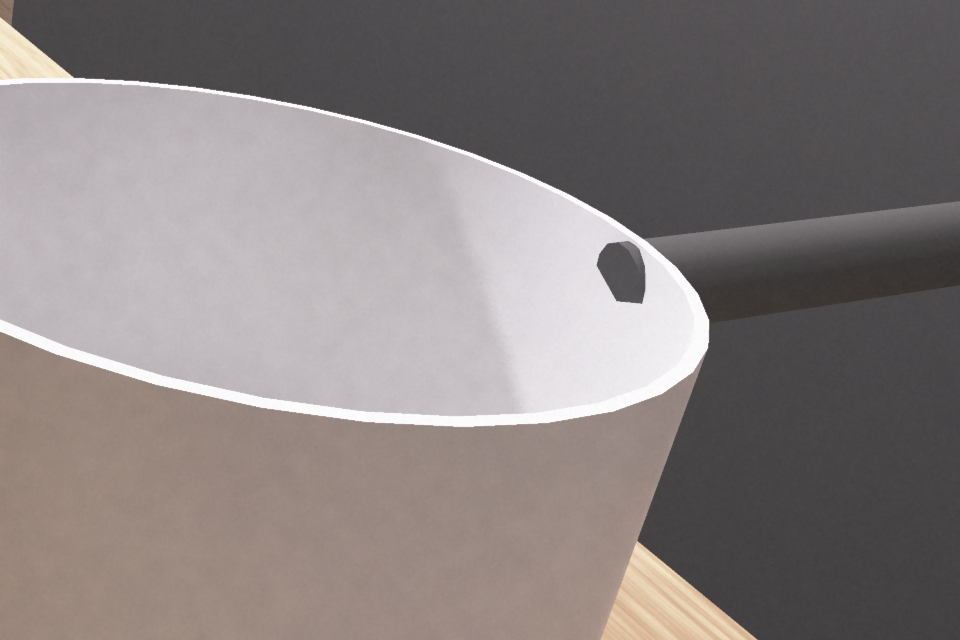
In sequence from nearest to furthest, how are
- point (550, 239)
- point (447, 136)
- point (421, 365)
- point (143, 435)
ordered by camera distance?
point (143, 435)
point (550, 239)
point (421, 365)
point (447, 136)

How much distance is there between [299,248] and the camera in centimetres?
34.9

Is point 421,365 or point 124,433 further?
point 421,365

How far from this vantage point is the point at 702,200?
762mm

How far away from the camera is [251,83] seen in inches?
45.63

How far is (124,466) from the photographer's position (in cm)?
18.7

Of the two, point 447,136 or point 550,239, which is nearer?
point 550,239

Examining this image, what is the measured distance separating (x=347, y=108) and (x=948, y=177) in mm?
531

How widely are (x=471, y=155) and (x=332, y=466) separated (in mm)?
159

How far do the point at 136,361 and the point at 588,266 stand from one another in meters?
0.12

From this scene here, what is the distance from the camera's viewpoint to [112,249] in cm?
33.3

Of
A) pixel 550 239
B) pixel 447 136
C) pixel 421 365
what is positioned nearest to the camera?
pixel 550 239

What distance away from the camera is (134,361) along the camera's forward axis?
0.35 m

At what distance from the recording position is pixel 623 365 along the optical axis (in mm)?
298

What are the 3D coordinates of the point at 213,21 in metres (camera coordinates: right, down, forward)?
(-0.244, -0.273, 1.207)

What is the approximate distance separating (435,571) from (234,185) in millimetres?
165

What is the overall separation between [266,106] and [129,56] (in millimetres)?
1082

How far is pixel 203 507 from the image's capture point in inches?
7.45

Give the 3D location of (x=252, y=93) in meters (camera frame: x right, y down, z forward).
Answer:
(-0.200, -0.199, 1.158)

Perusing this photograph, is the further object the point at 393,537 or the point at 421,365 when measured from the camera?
the point at 421,365

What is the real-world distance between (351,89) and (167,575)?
0.87 metres

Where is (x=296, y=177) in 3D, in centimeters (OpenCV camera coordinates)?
(-4.8, -3.7, 34.2)

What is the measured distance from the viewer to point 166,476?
0.615 feet
